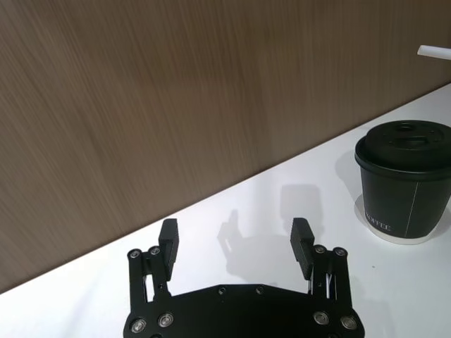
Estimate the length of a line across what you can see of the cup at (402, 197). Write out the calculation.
Real size ≈ 11.7 cm
Opposite edges: (402, 120), (402, 239)
Size in the image = 239 - 120 = 119 px
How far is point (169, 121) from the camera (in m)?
0.359
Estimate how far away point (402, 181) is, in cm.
23.3
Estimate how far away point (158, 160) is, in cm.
37.2
